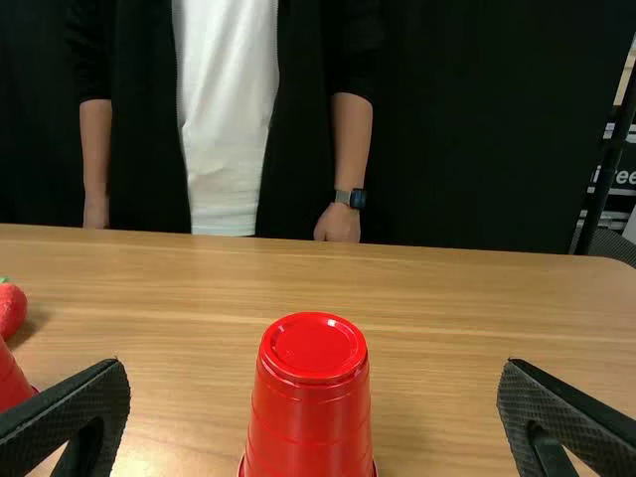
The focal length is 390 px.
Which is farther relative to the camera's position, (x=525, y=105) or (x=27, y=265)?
(x=525, y=105)

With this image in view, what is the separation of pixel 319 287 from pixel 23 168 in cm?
67.1

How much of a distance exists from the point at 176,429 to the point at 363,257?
1.208 ft

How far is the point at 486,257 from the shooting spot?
60.9cm

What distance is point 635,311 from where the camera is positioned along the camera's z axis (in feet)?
1.574

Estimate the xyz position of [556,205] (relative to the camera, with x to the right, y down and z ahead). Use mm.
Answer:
(552, -79, 860)

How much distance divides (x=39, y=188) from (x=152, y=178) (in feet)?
1.023

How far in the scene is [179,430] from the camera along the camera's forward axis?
29.8cm

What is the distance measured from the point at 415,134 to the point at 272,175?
0.307 metres

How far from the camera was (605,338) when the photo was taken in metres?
0.425

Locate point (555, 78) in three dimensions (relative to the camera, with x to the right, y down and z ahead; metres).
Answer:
(0.467, -0.312, 0.732)

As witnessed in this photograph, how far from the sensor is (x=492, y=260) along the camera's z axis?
23.69 inches

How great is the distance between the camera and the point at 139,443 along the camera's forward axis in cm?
28.6

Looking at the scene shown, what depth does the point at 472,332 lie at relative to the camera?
1.405 feet

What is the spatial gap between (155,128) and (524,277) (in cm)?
61.1

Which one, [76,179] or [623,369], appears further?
[76,179]

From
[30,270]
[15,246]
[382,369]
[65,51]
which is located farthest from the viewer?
[65,51]

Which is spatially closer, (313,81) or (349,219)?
(313,81)

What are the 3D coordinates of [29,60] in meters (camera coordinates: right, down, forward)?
(-0.510, -0.326, 0.689)

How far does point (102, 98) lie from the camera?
69.2 cm

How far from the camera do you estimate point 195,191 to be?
0.662 m

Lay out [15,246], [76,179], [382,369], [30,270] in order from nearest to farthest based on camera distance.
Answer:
1. [382,369]
2. [30,270]
3. [15,246]
4. [76,179]

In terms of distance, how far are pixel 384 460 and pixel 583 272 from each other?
0.473 metres
